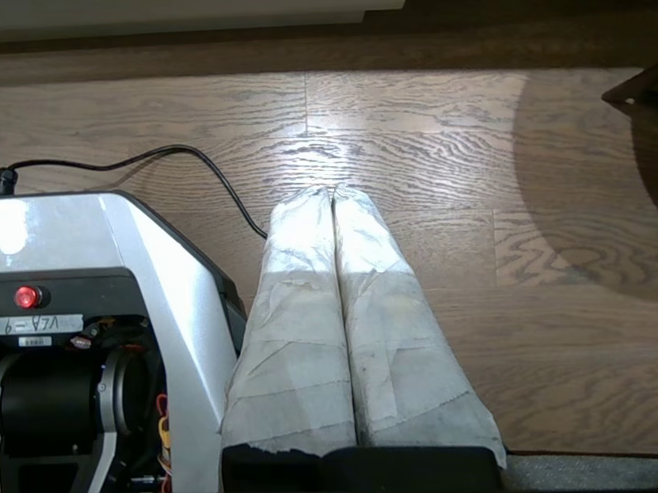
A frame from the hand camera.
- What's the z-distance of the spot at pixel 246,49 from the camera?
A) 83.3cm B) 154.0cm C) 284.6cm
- A
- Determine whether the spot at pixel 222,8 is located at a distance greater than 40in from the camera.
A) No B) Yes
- A
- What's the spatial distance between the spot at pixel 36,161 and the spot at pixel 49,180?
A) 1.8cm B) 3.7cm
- B
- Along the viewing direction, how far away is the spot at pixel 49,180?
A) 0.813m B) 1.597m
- A
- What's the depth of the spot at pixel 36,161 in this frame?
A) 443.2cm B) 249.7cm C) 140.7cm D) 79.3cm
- D
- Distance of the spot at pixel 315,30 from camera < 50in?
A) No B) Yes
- B
